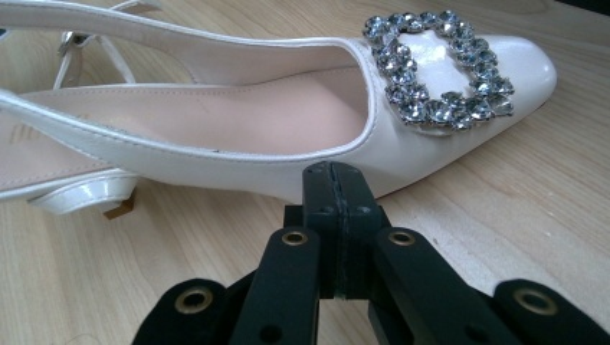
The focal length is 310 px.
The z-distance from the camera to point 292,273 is 61 mm.
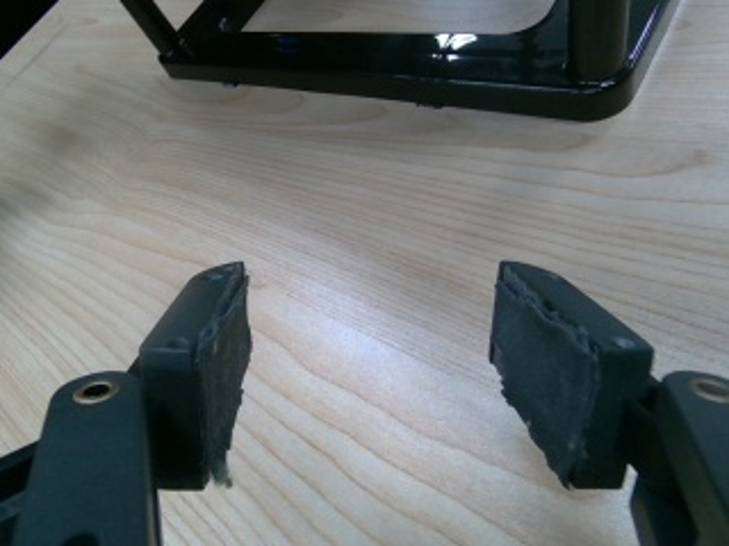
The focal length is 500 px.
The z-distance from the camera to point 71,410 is 61 mm.
